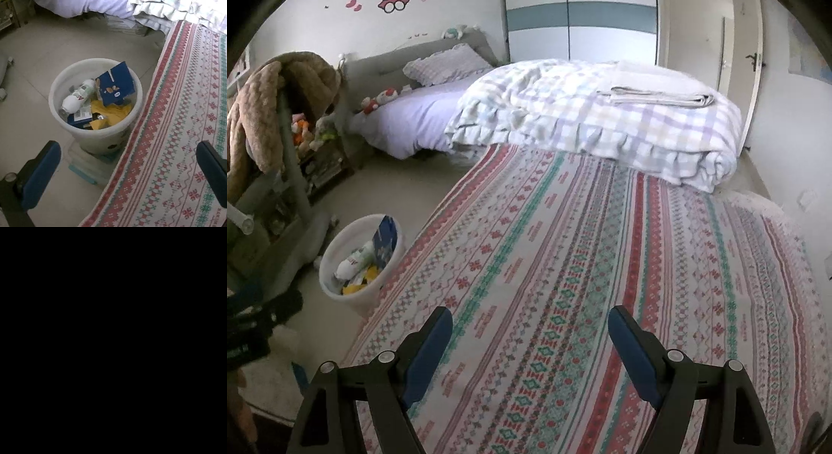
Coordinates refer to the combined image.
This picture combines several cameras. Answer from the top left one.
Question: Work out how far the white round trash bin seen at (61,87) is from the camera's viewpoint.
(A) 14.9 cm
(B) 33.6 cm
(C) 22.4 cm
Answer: B

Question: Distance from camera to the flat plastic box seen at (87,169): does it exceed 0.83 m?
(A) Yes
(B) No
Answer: B

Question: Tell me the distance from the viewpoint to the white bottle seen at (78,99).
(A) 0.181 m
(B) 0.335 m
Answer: B

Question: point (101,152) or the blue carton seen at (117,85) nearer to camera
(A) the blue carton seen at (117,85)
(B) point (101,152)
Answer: A

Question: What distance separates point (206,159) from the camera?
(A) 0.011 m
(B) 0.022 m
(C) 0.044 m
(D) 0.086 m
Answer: D

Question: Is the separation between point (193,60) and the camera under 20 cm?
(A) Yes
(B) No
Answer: B

